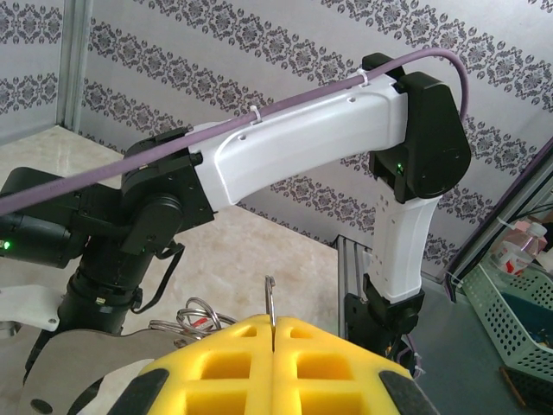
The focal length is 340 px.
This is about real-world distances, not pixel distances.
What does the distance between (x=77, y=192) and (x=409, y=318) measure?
1.468 feet

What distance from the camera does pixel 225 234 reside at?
68.1 cm

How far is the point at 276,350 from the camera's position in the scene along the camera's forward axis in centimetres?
7.2

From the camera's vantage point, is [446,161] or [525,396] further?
[525,396]

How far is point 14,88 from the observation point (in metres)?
0.664

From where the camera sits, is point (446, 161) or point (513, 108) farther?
point (513, 108)

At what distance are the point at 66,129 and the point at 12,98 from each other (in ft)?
0.510

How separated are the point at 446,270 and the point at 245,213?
517 mm

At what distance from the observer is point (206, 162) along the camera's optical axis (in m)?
0.251

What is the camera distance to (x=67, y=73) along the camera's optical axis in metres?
0.763

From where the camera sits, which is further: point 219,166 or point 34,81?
point 34,81

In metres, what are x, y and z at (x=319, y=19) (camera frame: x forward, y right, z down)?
(0.649, 0.093, -0.367)

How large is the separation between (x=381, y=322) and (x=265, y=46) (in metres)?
0.563

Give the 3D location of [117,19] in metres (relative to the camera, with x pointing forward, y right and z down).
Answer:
(0.716, -0.327, -0.406)

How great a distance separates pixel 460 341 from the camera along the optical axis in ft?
2.226

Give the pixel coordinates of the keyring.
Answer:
(270, 296)

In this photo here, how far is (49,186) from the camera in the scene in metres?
0.222

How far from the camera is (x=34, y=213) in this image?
0.244 m
